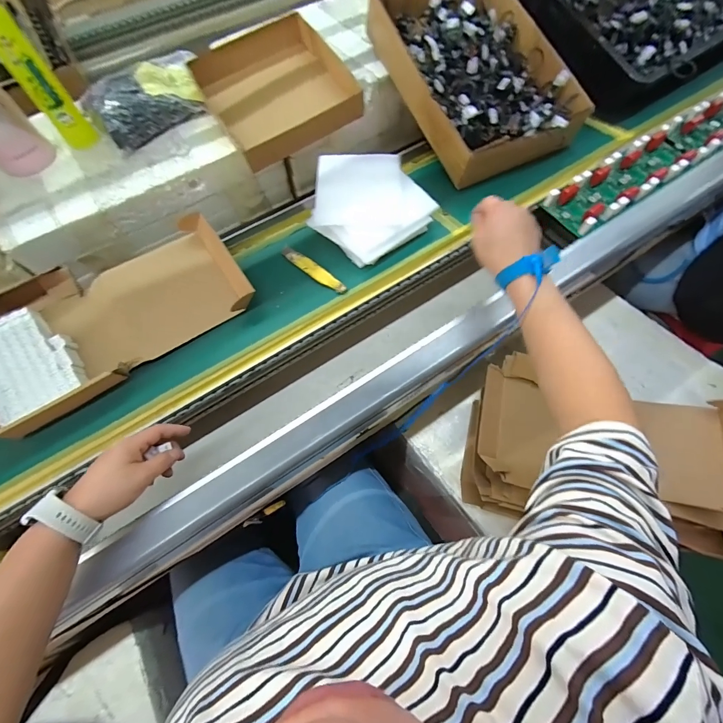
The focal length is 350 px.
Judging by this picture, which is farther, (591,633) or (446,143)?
(446,143)

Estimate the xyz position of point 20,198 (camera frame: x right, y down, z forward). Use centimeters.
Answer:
(-53.0, -25.3, 53.7)

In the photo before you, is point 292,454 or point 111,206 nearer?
point 292,454

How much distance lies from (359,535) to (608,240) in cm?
59.1

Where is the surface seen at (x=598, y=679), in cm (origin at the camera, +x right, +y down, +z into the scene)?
(11.6, 15.6, 17.0)

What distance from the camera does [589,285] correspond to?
623 millimetres

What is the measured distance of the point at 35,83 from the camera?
49.3 centimetres

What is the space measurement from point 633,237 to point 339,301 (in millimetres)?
471

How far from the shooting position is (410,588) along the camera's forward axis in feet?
0.898

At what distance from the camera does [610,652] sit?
0.586 feet

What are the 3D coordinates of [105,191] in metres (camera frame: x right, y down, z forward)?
(-0.402, -0.268, 0.545)

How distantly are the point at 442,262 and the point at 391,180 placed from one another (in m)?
0.146

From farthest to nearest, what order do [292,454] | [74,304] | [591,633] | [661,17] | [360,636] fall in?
[661,17]
[74,304]
[292,454]
[360,636]
[591,633]

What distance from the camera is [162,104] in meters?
0.559

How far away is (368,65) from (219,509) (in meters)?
0.771

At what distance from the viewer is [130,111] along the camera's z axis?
0.539 metres

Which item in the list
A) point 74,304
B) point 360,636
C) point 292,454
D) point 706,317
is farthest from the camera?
point 706,317

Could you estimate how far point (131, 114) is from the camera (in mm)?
540

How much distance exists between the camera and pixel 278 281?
517 millimetres

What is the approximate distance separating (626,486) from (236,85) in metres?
0.779

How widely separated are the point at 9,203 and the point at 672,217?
1060 millimetres

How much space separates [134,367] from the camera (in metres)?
0.469
